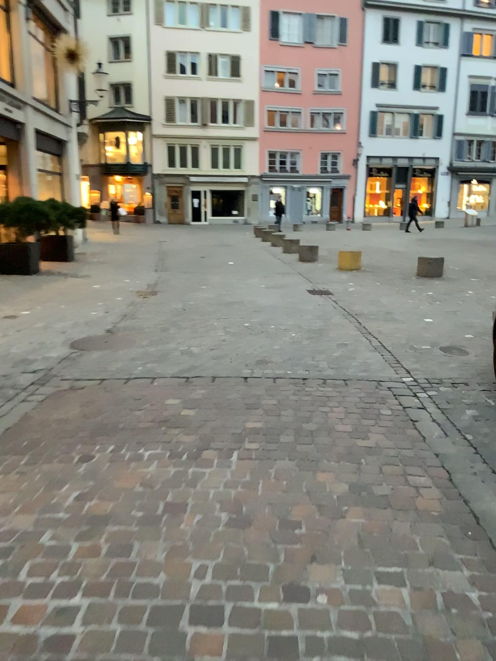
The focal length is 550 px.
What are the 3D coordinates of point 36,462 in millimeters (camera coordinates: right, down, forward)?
(-1164, 767, 3021)

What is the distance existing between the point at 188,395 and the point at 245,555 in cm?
199

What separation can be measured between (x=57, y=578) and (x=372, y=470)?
1.61 metres

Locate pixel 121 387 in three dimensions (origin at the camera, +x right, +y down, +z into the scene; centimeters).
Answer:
(-97, 50, 423)

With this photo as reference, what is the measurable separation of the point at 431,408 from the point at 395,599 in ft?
6.84

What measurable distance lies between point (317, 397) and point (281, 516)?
163 centimetres

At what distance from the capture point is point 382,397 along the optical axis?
13.1 feet

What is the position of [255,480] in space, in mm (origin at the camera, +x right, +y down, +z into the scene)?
(44, 783, 2727)

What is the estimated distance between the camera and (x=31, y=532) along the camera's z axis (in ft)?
7.58

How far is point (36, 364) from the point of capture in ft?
15.8

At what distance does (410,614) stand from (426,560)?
33 centimetres

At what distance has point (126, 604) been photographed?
1.85m

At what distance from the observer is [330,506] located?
8.20 ft

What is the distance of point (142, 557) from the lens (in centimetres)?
211

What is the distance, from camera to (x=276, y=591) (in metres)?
1.91

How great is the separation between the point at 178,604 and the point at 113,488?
936mm

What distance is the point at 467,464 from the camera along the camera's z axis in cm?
295

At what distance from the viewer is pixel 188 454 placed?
9.94 ft
